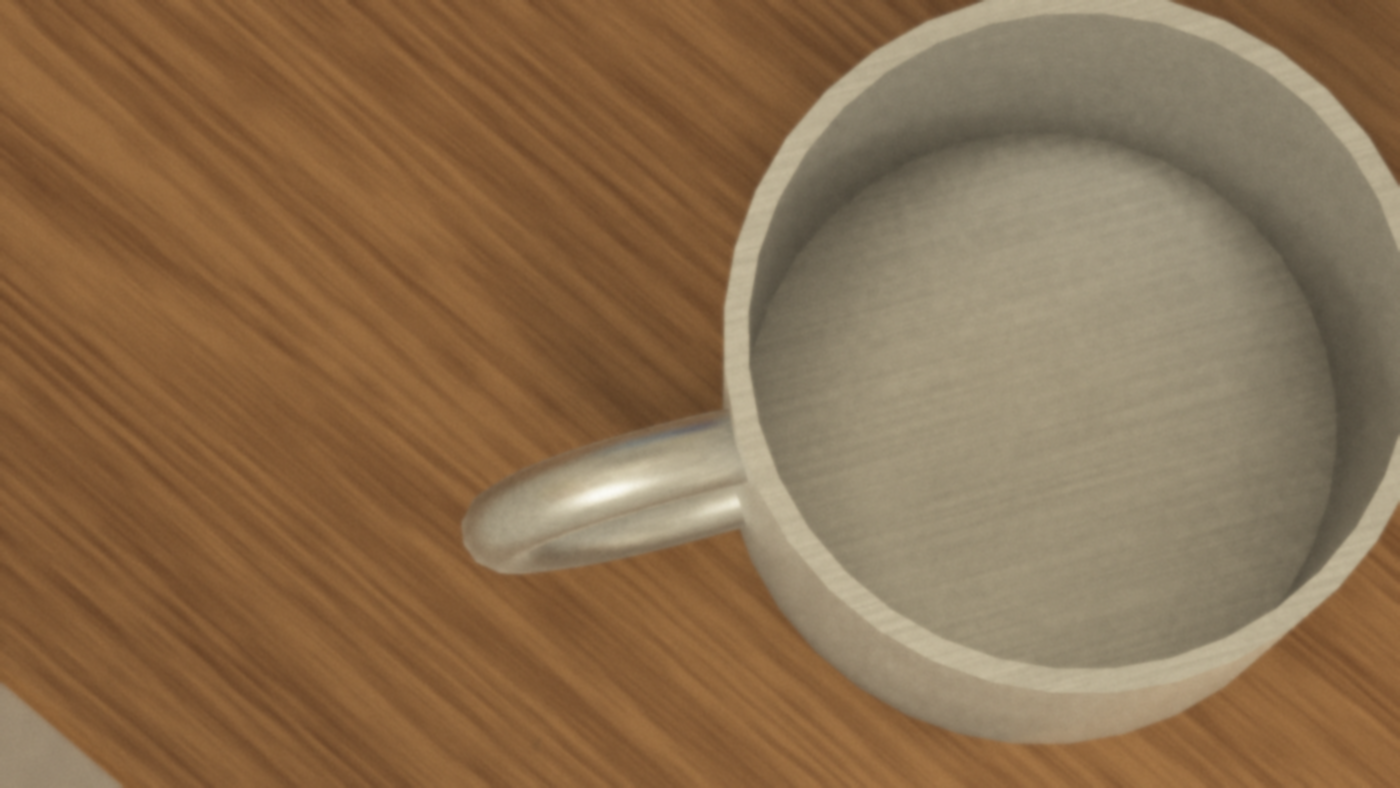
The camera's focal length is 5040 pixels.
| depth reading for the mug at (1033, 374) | 702 mm |
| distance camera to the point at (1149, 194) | 706 mm |
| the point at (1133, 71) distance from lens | 661 mm |
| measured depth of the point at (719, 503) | 679 mm |
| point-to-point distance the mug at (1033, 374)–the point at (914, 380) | 17 mm |
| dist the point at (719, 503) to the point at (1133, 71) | 81 mm |
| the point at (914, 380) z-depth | 702 mm |
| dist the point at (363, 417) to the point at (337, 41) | 54 mm |
